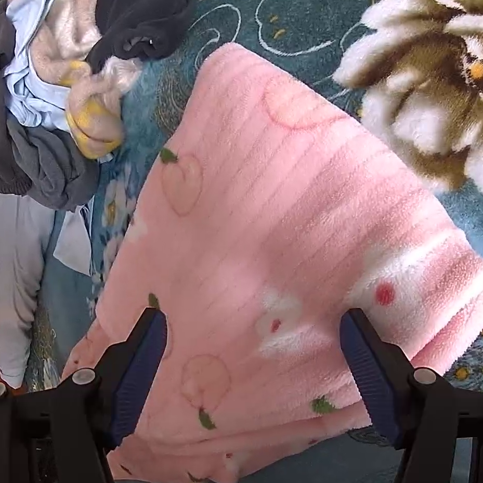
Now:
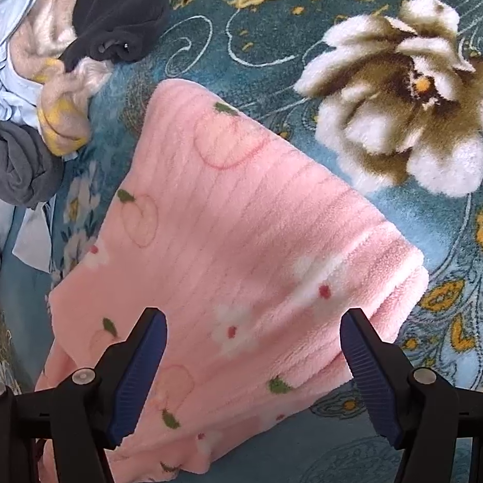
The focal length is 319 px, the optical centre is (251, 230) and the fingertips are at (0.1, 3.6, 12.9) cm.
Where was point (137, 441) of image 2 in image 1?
[168, 440]
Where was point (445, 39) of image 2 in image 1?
out of view
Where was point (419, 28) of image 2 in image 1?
[468, 4]
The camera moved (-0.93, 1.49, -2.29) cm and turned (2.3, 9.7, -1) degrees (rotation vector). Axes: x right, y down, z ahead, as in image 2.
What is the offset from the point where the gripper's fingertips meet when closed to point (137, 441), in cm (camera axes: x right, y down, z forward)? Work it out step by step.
Match in image 1: (168, 440)
Lens distortion: too large to triangulate
Depth by eye ≈ 18.3 cm
Right of the camera ≈ -8.3 cm
Down from the camera ≈ 15.2 cm
Offset = (right, down, depth) − fingertips = (-8.3, 15.2, 18.3) − (0.1, 3.6, 12.9) = (-8.4, 11.6, 5.4) cm
If I closed now, would that point be between the fingertips? no
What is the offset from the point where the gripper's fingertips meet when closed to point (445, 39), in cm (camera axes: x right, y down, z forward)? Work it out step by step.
Match in image 1: out of view, so can't triangulate
Depth by eye ≈ 16.4 cm
Right of the camera ≈ 13.7 cm
Down from the camera ≈ -13.5 cm
Offset = (right, down, depth) − fingertips = (13.7, -13.5, 16.4) − (0.1, 3.6, 12.9) = (13.6, -17.1, 3.5) cm
If I closed now, would that point be between the fingertips? no
